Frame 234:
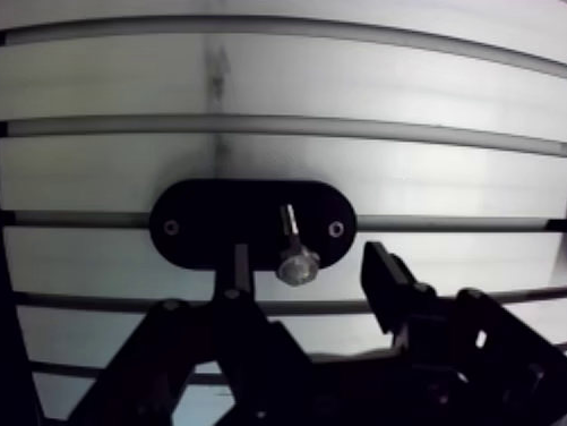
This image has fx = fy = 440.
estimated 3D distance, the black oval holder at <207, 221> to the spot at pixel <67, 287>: 3.7 in
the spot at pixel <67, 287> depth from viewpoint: 8.6 in
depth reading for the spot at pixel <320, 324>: 9.6 in
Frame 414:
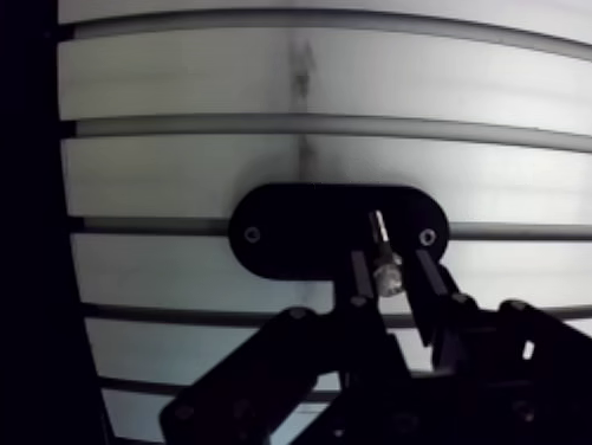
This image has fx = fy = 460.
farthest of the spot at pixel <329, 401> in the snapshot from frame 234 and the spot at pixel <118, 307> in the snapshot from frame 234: The spot at pixel <118, 307> in the snapshot from frame 234
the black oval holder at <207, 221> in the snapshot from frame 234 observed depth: 8.2 in
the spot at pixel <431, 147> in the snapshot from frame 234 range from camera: 8.9 in
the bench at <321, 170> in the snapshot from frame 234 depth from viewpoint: 8.7 in
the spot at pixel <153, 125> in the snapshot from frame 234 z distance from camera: 8.2 in
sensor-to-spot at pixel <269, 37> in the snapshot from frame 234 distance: 7.8 in
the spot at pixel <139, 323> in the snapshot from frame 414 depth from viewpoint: 9.2 in
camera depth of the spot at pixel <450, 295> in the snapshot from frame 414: 5.5 in
